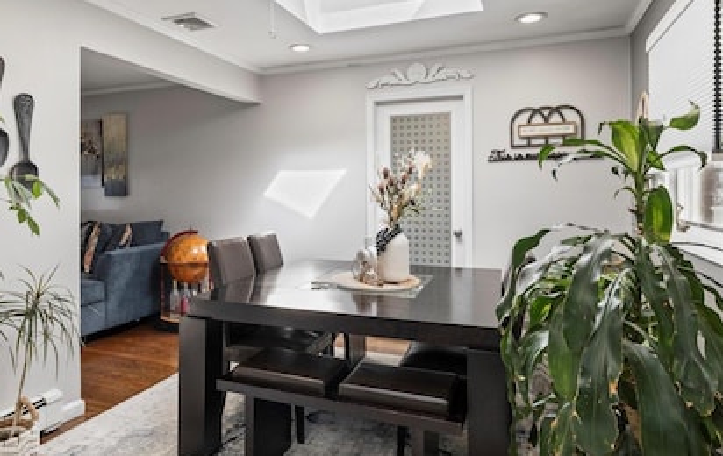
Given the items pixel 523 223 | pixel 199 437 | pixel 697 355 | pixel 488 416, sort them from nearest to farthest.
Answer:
1. pixel 697 355
2. pixel 488 416
3. pixel 199 437
4. pixel 523 223

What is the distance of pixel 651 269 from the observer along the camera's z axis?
3.93 ft

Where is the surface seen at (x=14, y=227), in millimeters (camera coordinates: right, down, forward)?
(-1713, -7, 2347)

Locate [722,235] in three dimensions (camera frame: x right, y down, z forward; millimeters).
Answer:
(1367, 24, 1949)

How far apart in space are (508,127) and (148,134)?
3.68 m

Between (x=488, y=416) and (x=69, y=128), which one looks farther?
(x=69, y=128)

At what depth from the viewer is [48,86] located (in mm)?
2494

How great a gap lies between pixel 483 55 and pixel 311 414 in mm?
2951

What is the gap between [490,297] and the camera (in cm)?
232

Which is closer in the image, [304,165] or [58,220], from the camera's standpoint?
[58,220]

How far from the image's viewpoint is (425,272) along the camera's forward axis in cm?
298

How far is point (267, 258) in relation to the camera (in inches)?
125

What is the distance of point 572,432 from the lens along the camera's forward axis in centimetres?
117

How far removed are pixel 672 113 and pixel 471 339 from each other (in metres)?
1.59

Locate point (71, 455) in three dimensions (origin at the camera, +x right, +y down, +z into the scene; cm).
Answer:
(-138, 107, 233)

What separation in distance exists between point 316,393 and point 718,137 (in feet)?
6.02

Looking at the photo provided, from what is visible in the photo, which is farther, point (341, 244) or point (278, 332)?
point (341, 244)

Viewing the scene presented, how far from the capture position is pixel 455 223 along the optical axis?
13.5 feet

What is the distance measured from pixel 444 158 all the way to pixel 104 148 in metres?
3.81

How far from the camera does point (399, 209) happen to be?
256 centimetres

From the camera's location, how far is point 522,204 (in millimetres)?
3937

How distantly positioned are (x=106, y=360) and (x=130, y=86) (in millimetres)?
3013

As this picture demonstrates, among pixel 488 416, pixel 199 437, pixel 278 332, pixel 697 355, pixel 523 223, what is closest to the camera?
pixel 697 355
